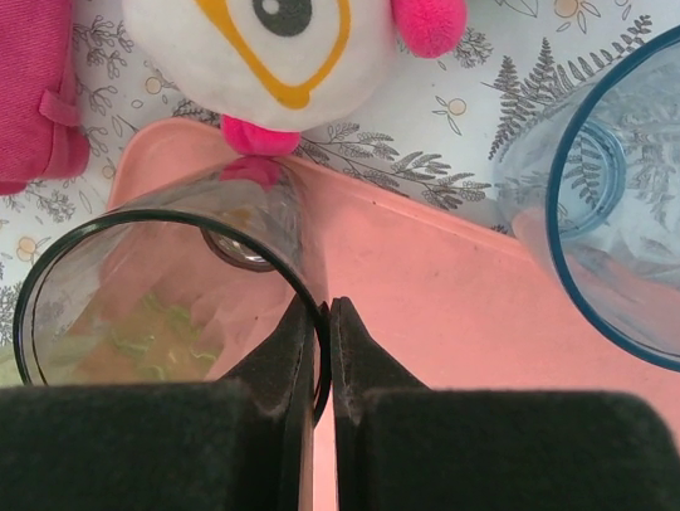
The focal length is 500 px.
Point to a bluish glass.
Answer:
[645, 180]

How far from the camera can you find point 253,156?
0.801 ft

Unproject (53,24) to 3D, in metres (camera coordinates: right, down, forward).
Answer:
(-0.133, -0.107, 0.222)

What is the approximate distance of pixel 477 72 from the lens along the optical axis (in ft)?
0.79

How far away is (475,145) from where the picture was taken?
24.7cm

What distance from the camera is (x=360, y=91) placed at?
0.663 ft

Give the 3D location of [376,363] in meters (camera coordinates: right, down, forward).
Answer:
(0.007, 0.020, 0.092)

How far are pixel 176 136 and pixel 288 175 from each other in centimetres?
6.9

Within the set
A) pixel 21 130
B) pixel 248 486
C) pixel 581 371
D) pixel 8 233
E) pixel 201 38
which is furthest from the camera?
pixel 8 233

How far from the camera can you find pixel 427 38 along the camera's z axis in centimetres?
18.5

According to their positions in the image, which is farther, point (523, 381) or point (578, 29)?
point (523, 381)

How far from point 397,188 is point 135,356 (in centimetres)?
15.2

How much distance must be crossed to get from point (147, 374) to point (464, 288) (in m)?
0.16

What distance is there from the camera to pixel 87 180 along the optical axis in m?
0.28

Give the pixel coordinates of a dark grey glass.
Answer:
(165, 282)

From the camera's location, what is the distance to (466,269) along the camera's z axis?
0.26 m

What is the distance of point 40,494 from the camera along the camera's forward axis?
30mm

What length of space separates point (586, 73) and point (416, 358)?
165 millimetres

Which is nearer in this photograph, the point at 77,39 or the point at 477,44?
the point at 477,44

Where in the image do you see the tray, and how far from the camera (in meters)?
[468, 332], 0.263 meters

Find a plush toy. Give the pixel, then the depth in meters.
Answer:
(278, 30), 0.178 meters
